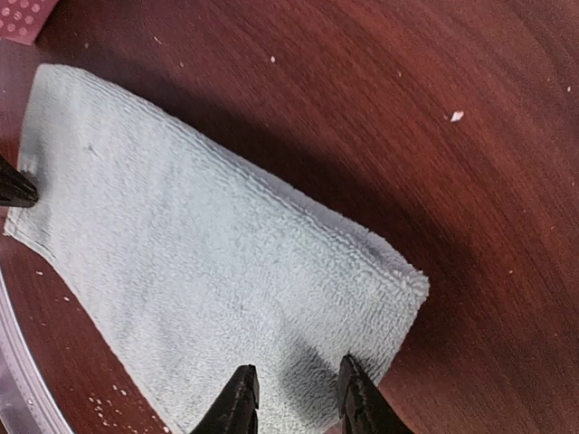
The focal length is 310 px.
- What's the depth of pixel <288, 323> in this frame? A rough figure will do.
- approximately 11 cm
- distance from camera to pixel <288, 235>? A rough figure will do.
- approximately 10 cm
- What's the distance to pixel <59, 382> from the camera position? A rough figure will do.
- approximately 20 cm
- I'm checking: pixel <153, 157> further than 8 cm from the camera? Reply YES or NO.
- YES
